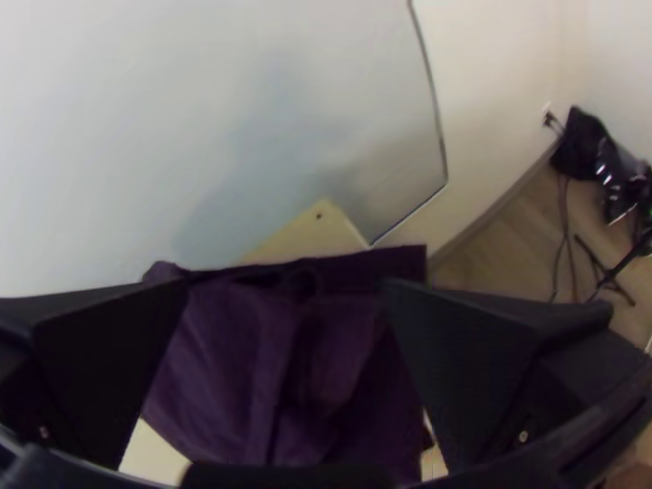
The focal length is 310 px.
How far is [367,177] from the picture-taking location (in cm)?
61.2

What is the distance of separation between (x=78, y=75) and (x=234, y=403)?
15.50 inches

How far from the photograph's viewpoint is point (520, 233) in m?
1.168

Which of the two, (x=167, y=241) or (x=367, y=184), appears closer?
(x=167, y=241)

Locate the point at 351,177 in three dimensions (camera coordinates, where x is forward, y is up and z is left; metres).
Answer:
(0.584, 0.128, -0.050)

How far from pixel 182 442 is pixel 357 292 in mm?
222

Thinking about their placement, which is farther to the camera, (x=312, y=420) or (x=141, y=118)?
(x=141, y=118)

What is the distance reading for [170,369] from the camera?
25.7 centimetres

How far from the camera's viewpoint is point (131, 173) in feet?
1.204

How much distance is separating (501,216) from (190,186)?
4.123ft

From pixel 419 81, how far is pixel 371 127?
0.424 ft

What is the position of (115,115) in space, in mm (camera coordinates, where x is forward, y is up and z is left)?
(299, 157, 261)

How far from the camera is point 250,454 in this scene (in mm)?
217

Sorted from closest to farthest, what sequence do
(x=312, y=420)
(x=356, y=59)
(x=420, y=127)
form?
(x=312, y=420), (x=356, y=59), (x=420, y=127)

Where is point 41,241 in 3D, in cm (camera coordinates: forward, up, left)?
(35.0, -1.2, 45.9)

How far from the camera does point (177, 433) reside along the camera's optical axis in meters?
0.233

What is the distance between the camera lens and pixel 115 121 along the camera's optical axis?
304 mm

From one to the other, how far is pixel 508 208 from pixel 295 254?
1204 mm

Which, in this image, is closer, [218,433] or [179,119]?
[218,433]

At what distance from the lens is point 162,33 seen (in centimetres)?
25.9

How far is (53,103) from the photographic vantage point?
0.785 ft

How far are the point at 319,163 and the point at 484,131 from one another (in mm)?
492

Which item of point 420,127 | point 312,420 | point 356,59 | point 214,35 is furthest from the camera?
point 420,127
